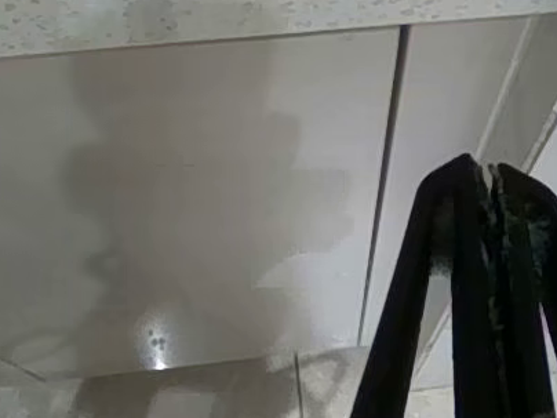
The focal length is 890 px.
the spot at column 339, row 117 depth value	455 mm
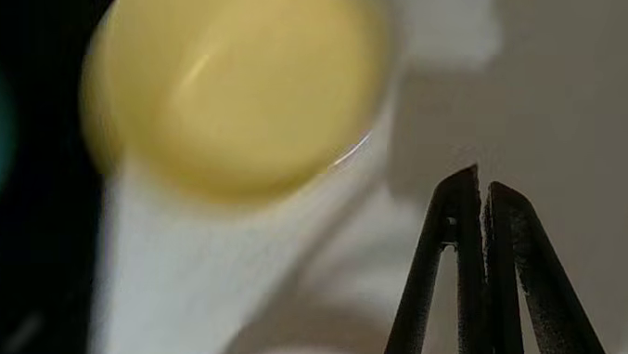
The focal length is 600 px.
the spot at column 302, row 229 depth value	290 mm
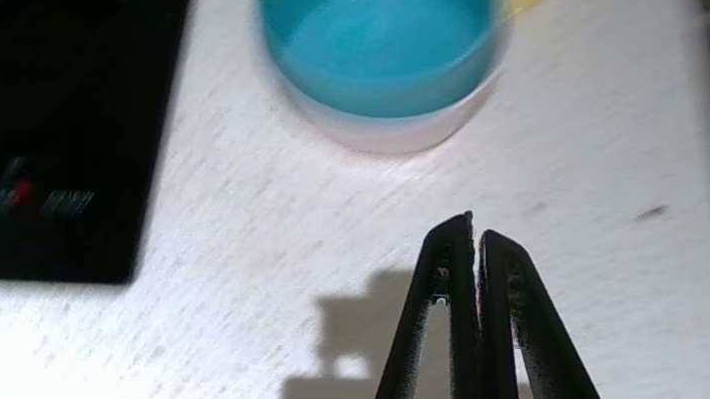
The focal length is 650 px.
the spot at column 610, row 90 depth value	349 mm
